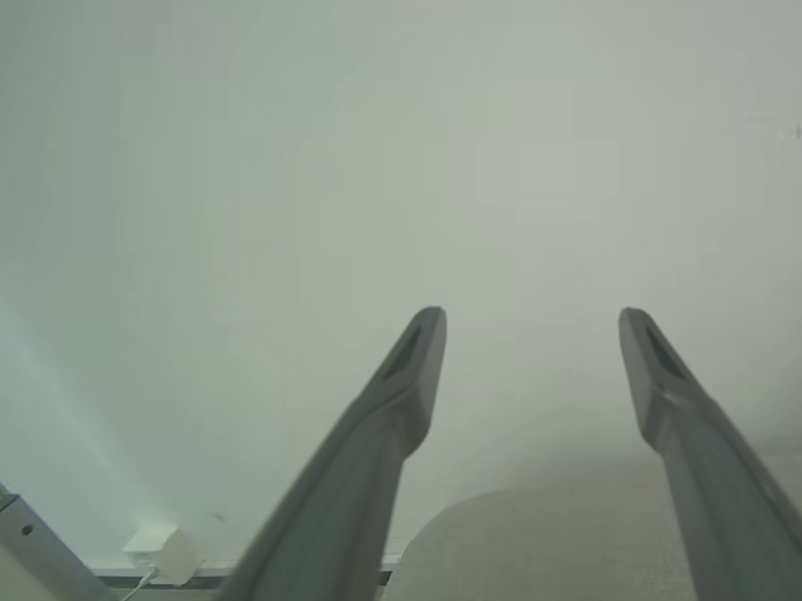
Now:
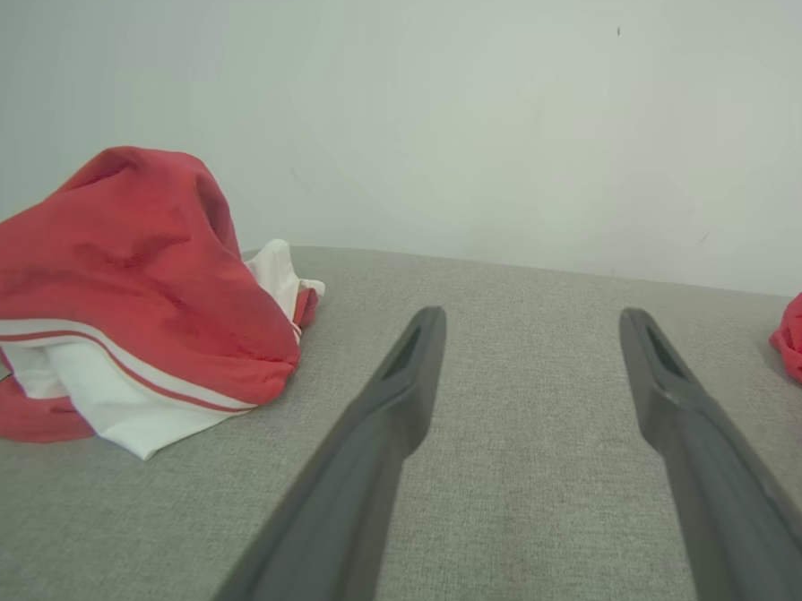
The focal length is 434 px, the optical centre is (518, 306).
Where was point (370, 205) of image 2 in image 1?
[521, 402]
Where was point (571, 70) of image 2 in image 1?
[739, 200]
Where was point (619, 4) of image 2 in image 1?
[787, 107]
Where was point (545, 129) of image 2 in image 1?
[717, 274]
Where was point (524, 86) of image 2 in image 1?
[682, 234]
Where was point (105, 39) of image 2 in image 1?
[224, 302]
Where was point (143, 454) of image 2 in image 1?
out of view
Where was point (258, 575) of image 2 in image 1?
on the gripper
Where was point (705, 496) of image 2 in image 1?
on the gripper
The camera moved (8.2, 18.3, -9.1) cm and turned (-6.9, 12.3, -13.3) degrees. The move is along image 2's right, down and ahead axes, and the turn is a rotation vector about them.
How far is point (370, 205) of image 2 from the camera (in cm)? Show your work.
In image 1: (521, 402)
Lens distortion: small
With the camera's turn undone = (521, 402) rotated by (6.9, -12.3, 13.3) degrees = (412, 338)
Disparity in y = 338 - 205 = 133 px
Pixels from centre = 338 - 306 = 32 px
Depth = (focal length * move down - pixels from centre * move ahead) / disparity = (434 * 18.3 - 32 * (-9.1)) / 133 = (7942.2 - (-291.2)) / 133 = 8233.4 / 133 = 61.9 cm
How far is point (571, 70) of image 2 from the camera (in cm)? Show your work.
In image 1: (739, 200)
Lens distortion: small
With the camera's turn undone = (739, 200) rotated by (6.9, -12.3, 13.3) degrees = (659, 196)
Disparity in y = 196 - 70 = 126 px
Pixels from centre = 196 - 306 = -110 px
Depth = (focal length * move down - pixels from centre * move ahead) / disparity = (434 * 18.3 - (-110) * (-9.1)) / 126 = (7942.2 - 1001) / 126 = 6941.2 / 126 = 55.1 cm
